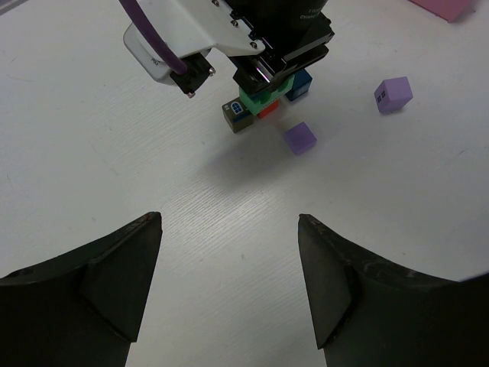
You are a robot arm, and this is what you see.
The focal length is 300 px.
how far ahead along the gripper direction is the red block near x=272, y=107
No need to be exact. 24 centimetres
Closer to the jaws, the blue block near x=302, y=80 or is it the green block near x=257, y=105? The green block
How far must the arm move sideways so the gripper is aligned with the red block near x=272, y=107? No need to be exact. Right 5 centimetres
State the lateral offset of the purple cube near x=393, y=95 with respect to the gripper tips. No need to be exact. Right 19 centimetres
